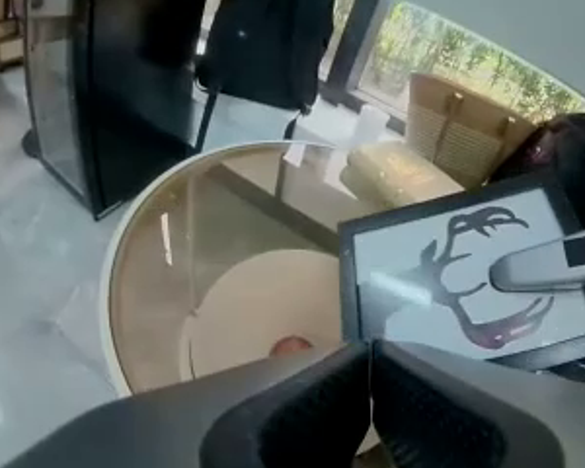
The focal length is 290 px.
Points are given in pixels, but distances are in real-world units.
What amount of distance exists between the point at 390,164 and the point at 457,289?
0.382m

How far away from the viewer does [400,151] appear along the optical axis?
58.1 centimetres

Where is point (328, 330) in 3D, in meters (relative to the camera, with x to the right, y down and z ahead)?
(0.068, 0.198, 0.598)

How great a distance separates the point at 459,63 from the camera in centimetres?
78.8

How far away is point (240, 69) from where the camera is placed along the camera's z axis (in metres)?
0.773

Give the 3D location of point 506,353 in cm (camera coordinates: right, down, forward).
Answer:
(13.9, 8.8, 16.3)

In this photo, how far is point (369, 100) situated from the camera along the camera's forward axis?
971mm

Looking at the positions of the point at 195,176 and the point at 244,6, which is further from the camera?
the point at 244,6

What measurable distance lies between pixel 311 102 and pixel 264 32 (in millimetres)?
243

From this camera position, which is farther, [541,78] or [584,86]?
[541,78]

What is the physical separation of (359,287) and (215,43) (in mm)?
815

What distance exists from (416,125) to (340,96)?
37.4cm

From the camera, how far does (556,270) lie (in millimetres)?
139

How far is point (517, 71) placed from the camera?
2.206ft

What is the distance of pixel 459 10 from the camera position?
581 mm

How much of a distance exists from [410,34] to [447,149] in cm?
50.0

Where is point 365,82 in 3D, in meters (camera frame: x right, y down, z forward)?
(0.256, -0.568, 0.994)

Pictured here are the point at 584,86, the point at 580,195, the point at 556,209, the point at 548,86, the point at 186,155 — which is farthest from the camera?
the point at 186,155

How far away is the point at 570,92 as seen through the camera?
21.22 inches

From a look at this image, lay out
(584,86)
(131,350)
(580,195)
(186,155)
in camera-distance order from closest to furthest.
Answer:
(131,350)
(580,195)
(584,86)
(186,155)

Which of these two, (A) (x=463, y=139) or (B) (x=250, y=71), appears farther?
(B) (x=250, y=71)

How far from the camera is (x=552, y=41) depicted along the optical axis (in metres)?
0.481

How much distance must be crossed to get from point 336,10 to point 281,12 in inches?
8.75
